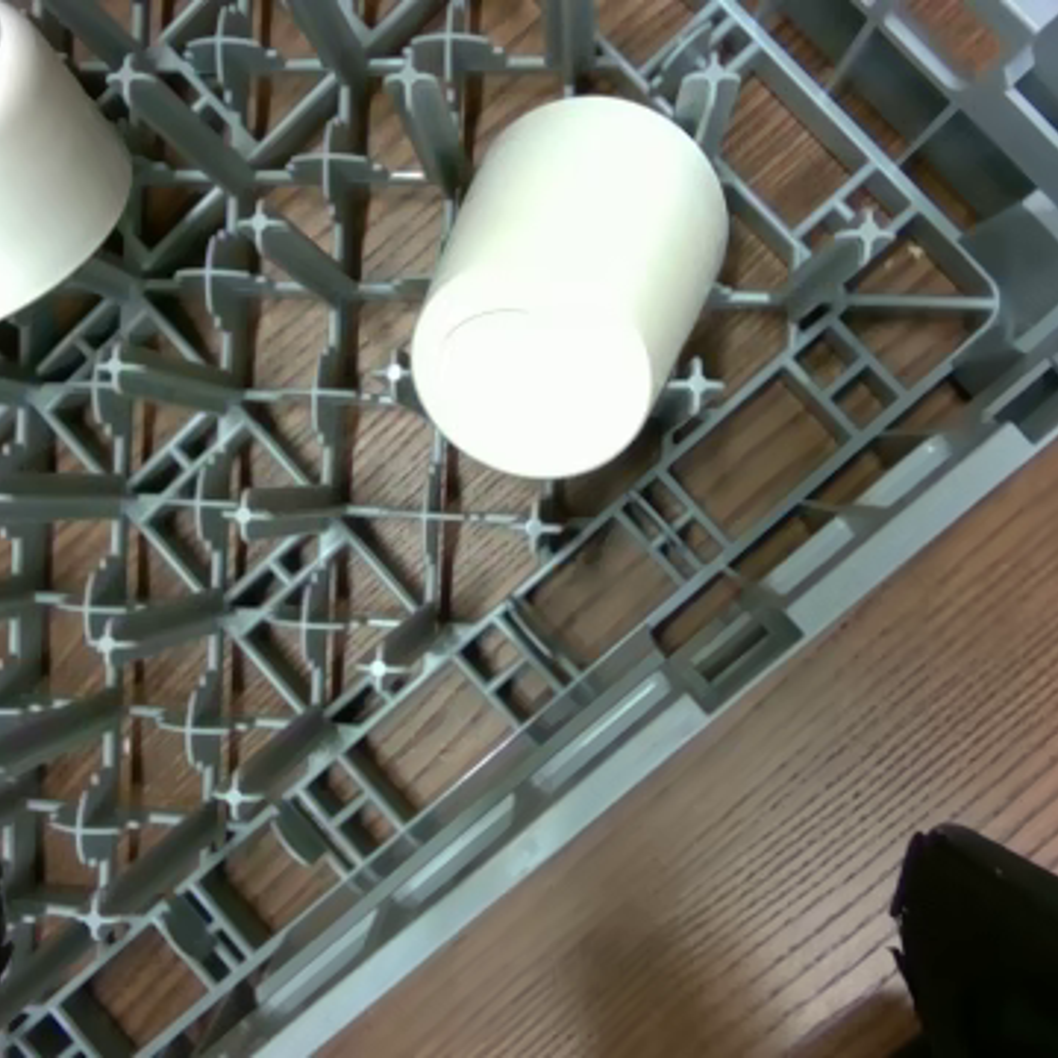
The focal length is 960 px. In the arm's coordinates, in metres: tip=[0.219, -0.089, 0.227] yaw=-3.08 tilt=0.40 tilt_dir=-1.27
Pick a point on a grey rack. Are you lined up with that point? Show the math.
Grey rack: at (959, 295)
Where the gripper would land: (521, 603)
Error right in the image ≈ 0.137 m
Error up in the image ≈ 0.099 m
Image right, in the arm's axes = (cos(yaw), sin(yaw)) = (cos(-3.08), sin(-3.08)) = (-0.998, -0.062)
Image up, in the arm's axes = (-sin(yaw), cos(yaw)) = (0.062, -0.998)
Move = error right × image right + error up × image up = 0.137 × (-0.998, -0.062) + 0.099 × (0.062, -0.998) = (-0.131, -0.107) m
New position = tip + move = (0.219, -0.089) + (-0.131, -0.107) = (0.088, -0.196) m
Distance to move = √((-0.131)² + (-0.107)²) = 0.169 m
Lined up (within 0.02 m)? 0.169 ≥ 0.02, so no
